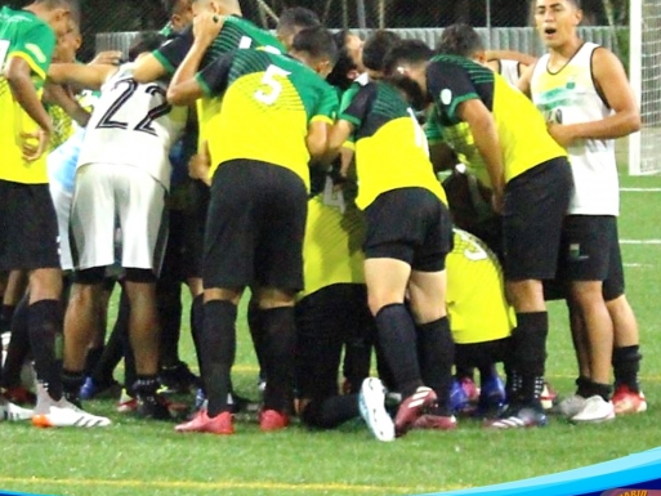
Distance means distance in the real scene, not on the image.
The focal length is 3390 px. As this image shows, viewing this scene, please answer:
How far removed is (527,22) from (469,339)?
3999 centimetres

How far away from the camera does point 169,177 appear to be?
1555 cm

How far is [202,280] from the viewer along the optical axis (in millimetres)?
14560

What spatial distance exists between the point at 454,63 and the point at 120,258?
1786mm

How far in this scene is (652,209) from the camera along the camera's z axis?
3927 centimetres

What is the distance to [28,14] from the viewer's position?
14784mm

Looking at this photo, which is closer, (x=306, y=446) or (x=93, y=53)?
(x=306, y=446)

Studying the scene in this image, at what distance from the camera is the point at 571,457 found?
13.1 m

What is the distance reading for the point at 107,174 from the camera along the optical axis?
15.2m

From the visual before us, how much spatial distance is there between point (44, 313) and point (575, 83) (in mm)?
2667

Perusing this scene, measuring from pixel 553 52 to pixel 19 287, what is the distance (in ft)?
8.95

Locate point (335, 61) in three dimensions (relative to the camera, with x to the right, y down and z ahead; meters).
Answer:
(0.02, -0.85, 15.39)

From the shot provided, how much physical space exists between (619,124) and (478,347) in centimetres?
129

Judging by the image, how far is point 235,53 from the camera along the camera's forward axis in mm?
14500

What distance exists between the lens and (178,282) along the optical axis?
16.4 meters

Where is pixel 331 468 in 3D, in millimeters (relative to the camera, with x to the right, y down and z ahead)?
(5, 818, 12580)

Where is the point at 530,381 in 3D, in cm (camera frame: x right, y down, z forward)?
(87, 58, 1476)

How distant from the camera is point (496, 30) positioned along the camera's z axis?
51787mm

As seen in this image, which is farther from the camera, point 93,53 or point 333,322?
point 93,53

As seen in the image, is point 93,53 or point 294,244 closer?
point 294,244

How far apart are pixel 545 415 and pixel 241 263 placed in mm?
1719
